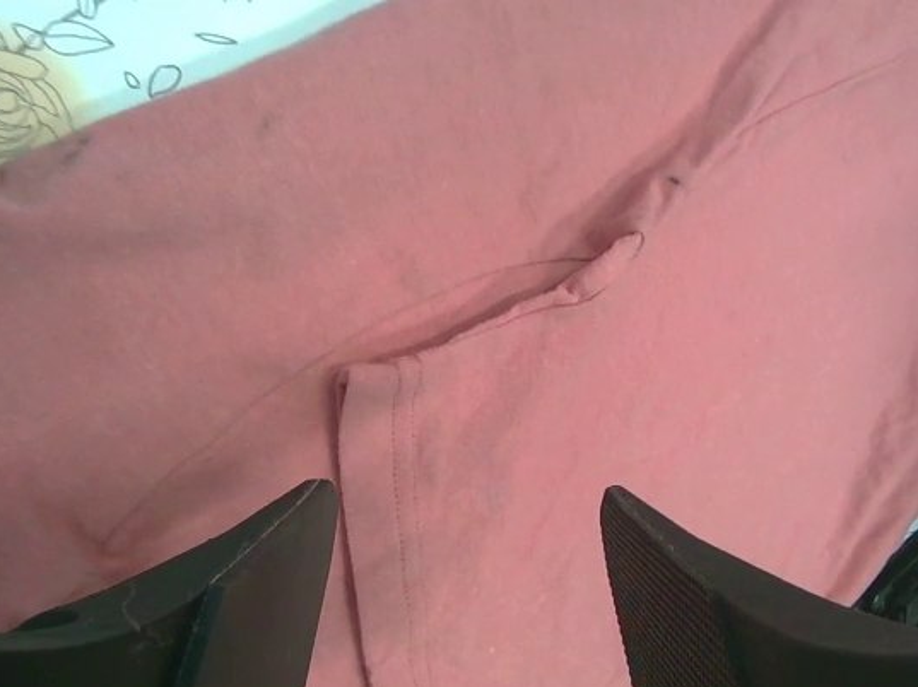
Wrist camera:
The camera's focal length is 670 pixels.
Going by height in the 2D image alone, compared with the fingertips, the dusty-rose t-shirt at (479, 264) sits higher.
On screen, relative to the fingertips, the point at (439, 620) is lower.
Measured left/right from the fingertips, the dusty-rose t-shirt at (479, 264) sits 0.4cm right.
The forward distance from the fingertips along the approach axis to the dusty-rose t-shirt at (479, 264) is 7.6cm.
